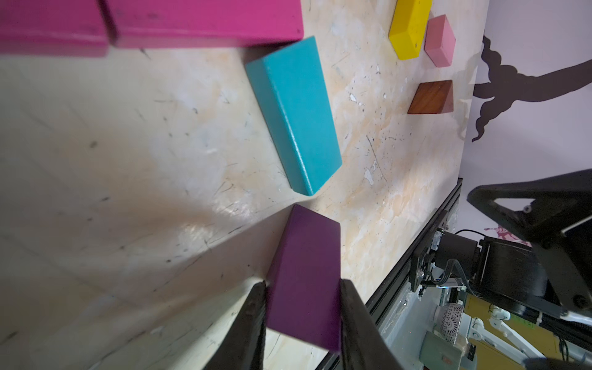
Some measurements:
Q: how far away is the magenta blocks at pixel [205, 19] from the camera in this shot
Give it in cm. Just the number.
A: 5.6
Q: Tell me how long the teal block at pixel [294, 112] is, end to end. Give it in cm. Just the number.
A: 5.9
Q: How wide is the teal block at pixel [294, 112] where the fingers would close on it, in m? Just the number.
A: 0.031
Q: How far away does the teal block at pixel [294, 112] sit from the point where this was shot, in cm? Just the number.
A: 8.5
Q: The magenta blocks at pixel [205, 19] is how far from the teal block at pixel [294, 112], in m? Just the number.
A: 0.040
